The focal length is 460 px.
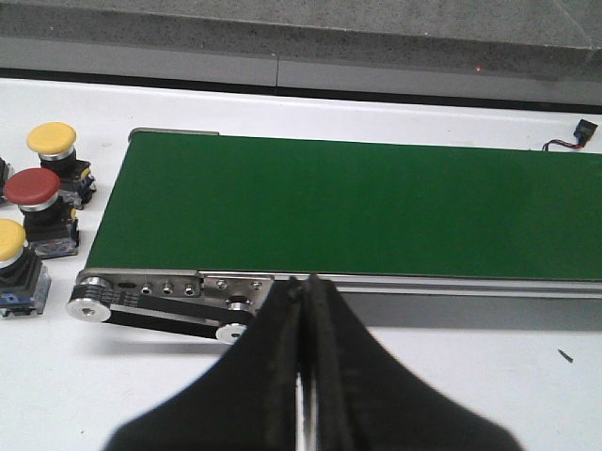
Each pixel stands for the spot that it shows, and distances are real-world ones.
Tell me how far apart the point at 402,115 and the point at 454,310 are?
280 mm

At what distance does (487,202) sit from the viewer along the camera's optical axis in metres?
0.39

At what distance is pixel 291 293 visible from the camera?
105 millimetres

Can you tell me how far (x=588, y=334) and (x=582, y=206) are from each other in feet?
0.35

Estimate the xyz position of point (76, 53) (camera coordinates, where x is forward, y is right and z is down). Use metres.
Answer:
(0.552, -0.267, -0.180)

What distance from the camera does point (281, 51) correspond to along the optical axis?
54.7cm

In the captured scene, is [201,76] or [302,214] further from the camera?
[201,76]

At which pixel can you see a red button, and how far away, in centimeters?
[33, 188], 35.1 centimeters

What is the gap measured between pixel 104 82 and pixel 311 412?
1.902 ft

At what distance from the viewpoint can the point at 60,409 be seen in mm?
314

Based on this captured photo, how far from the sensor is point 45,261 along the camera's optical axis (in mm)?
394

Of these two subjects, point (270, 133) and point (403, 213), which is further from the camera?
point (270, 133)

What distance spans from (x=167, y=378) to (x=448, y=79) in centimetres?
47.7

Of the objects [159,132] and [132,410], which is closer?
[132,410]

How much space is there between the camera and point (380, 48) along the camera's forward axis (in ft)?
1.79

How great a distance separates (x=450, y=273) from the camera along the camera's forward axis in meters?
0.34

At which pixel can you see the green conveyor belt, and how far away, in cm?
[357,208], 37.3 cm

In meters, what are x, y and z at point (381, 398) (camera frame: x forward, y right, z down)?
(0.065, 0.011, 0.027)

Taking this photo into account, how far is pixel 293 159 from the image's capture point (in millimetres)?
406
